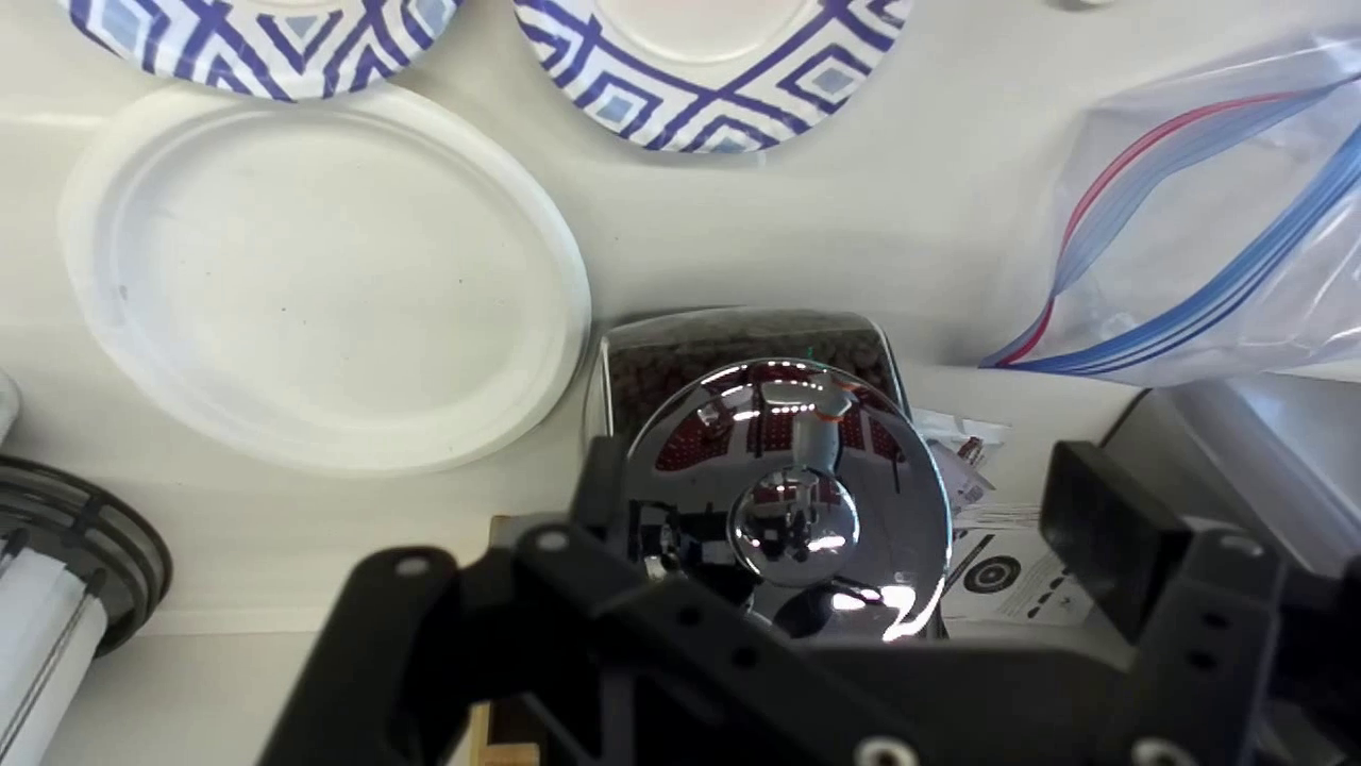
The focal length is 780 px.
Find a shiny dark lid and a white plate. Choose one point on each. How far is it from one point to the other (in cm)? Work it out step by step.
Shiny dark lid: at (787, 493), depth ≈ 28.6 cm
White plate: at (328, 272), depth ≈ 37.0 cm
Offset in the image plane ≈ 22.7 cm
Depth offset = 37.0 - 28.6 = 8.4 cm
Distance = √(offset in the image plane² + depth offset²) = √(22.7² + 8.4²) = 24.2 cm
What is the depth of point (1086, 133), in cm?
37.4
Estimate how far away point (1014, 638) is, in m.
0.65
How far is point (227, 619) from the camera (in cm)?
52.9
